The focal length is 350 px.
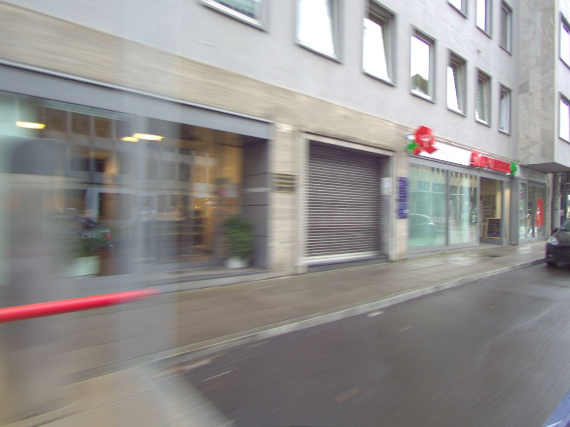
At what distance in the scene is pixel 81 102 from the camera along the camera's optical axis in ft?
15.9

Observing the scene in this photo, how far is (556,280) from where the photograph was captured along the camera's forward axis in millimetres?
7202

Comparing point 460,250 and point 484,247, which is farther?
point 484,247

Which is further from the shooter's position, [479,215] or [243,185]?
[479,215]

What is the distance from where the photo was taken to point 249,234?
7.00 metres

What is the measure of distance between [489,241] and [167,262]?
511 inches

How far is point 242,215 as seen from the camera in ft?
23.2

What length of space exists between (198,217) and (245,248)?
8.71 feet

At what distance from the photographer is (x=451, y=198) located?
38.9 feet

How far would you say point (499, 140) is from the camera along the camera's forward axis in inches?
533

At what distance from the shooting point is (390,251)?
9136 millimetres

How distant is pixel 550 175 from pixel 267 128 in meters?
21.0

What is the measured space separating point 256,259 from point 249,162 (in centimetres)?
195

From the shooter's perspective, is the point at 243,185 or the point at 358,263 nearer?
the point at 243,185

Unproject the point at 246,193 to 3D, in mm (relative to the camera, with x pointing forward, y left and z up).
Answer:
(7512, 812, 401)

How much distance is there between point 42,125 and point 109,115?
4.38 metres

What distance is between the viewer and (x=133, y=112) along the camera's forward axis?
17.2 feet

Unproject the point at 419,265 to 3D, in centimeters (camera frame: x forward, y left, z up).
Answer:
(829, -319, -119)

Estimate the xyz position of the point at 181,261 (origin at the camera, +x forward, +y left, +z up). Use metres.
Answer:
(7.32, 2.11, -0.95)

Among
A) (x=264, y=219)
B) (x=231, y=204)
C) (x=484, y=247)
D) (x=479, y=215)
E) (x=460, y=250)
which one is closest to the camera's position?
(x=264, y=219)

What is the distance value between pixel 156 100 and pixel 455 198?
12.6m

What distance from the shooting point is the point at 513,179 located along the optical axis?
47.6 ft

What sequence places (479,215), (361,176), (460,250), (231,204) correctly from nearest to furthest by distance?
(231,204), (361,176), (460,250), (479,215)
